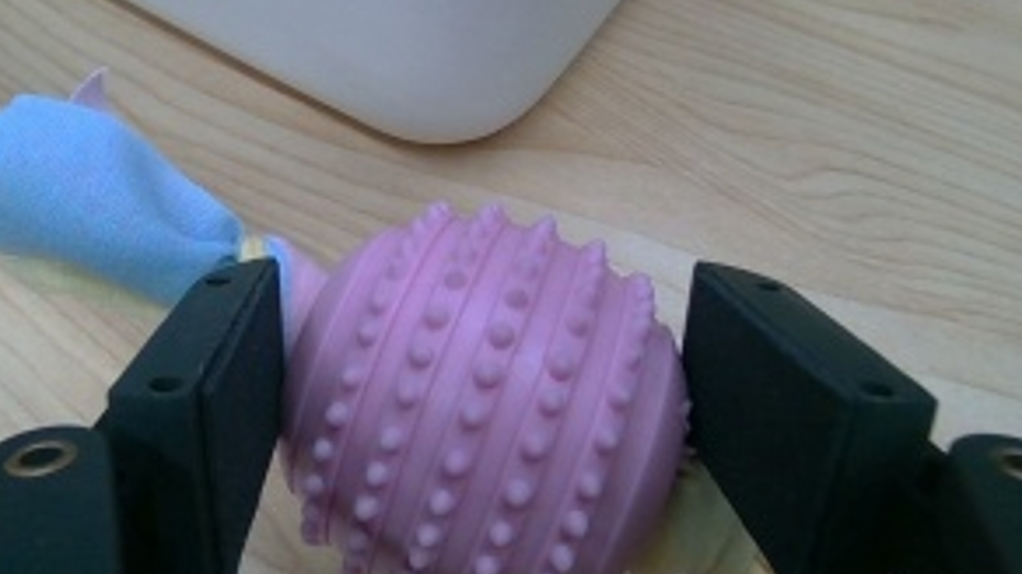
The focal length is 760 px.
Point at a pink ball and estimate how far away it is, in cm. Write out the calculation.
Position in the image: (488, 386)
Edge pixels: (290, 356), (674, 476)
Size in the image = sqrt((674 - 290)^2 + (476 - 356)^2) = 402 px
True size ≈ 5.0 cm
Depth = focal length * true size / size in the image = 760 * 5.0 / 402 = 9.5 cm
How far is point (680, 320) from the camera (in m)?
0.18
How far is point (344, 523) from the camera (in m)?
0.09
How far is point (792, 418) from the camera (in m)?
0.08
